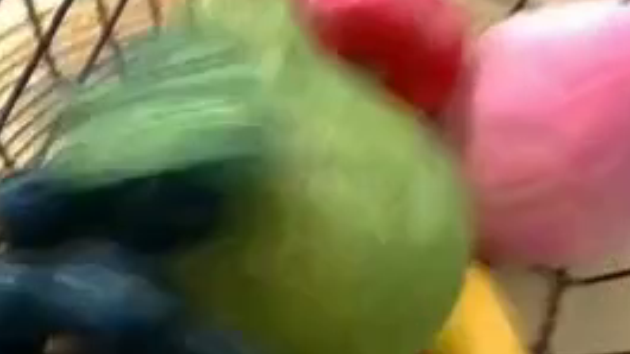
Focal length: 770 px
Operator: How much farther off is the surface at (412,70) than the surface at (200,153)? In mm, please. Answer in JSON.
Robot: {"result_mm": 81}
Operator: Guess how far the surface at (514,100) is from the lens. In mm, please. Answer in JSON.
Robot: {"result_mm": 216}
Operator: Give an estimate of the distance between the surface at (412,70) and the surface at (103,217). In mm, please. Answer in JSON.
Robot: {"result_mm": 109}
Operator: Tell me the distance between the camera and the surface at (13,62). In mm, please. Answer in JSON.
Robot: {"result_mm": 250}
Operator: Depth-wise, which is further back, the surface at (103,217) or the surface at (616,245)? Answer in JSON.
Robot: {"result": "surface at (616,245)"}
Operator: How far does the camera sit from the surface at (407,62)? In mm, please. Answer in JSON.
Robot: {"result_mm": 211}
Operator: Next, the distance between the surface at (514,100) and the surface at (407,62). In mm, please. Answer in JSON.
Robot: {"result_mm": 30}
